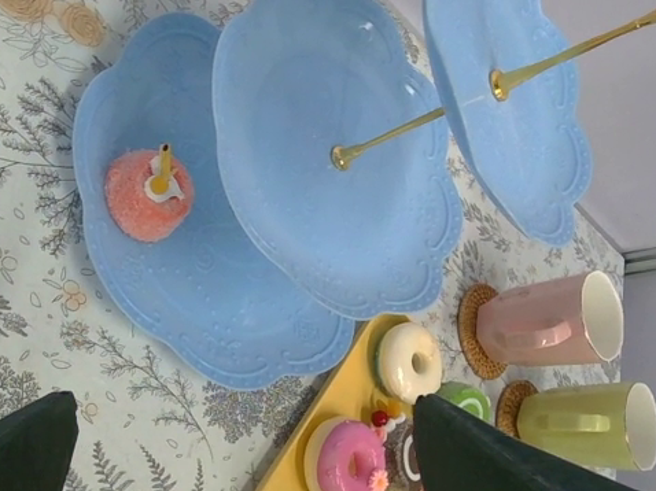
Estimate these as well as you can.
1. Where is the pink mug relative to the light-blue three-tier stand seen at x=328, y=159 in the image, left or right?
right
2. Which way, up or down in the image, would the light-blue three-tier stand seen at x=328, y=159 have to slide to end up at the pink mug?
down
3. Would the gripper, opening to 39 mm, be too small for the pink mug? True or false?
true
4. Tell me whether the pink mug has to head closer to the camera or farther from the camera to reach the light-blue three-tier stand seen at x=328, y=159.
closer
